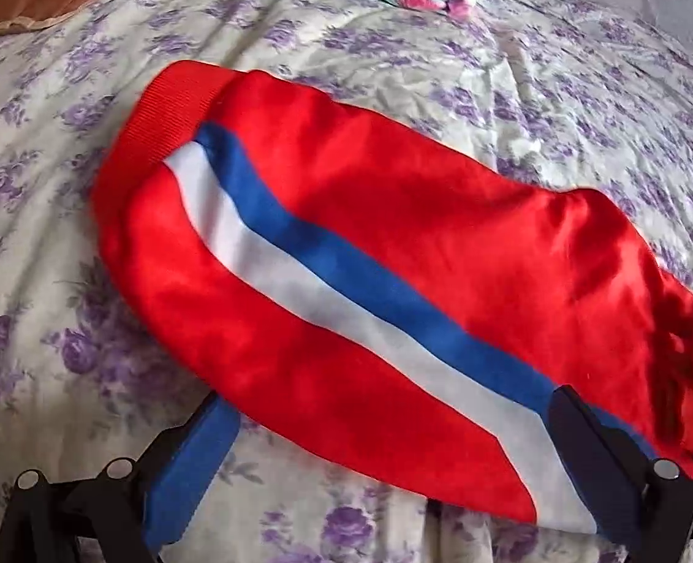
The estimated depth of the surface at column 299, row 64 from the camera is 24.3 centimeters.
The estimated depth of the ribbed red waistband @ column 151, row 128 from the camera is 12.3 centimeters.
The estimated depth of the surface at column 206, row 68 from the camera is 13.9 centimeters.
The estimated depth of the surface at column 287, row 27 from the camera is 25.8 centimeters.
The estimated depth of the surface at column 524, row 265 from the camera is 16.8 centimeters.
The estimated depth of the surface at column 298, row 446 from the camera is 11.3 centimeters.
